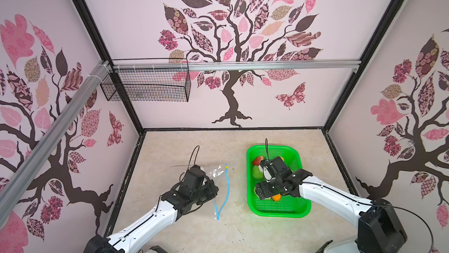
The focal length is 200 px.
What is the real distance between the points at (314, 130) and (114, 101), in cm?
112.9
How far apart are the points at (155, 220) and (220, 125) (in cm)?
82.6
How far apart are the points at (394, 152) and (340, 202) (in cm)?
49.6
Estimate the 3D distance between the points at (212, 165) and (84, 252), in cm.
70.2
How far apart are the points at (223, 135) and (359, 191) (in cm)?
78.4
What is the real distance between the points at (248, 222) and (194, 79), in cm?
75.4
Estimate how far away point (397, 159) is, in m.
0.774
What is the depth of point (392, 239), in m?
0.445
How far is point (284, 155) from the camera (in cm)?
103.8
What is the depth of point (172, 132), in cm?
125.8
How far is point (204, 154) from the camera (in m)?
1.146
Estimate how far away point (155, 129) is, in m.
1.275
